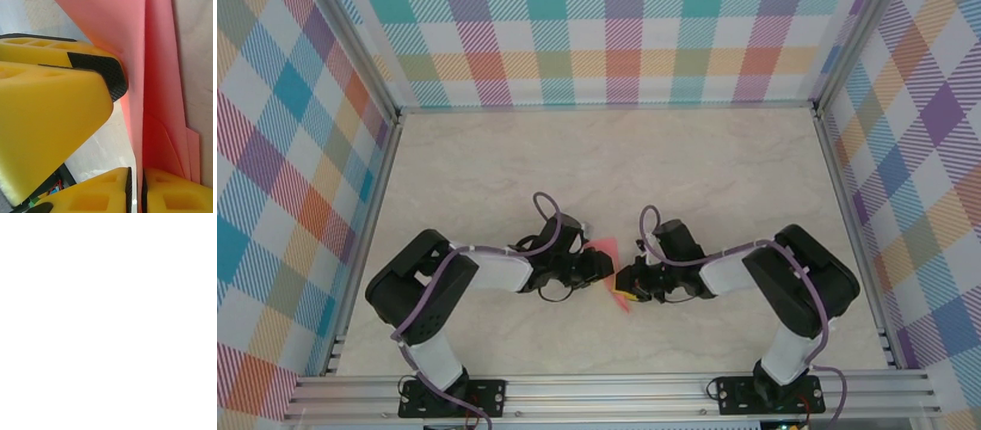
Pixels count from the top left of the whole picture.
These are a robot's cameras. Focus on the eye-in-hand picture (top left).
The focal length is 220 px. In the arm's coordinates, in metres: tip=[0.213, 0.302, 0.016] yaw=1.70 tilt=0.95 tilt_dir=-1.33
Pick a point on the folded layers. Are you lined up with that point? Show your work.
Folded layers: at (161, 71)
Going straight down, the gripper lands at: (150, 169)
Offset right in the picture: about 0.003 m
Offset up in the picture: about 0.049 m
Picture right, in the arm's axes = (cos(yaw), sin(yaw)) = (cos(1.70), sin(1.70)) = (-0.129, 0.992)
Picture up, in the arm's axes = (-sin(yaw), cos(yaw)) = (-0.992, -0.129)
Move = offset right * picture right + offset up * picture up = 0.003 * (-0.129, 0.992) + 0.049 * (-0.992, -0.129) = (-0.049, -0.003) m
New position = tip + move = (0.213, 0.302) + (-0.049, -0.003) = (0.164, 0.299) m
Distance to move = sqrt((-0.049)^2 + (-0.003)^2) = 0.049 m
Lined up (within 0.02 m)? 0.049 >= 0.02, so no
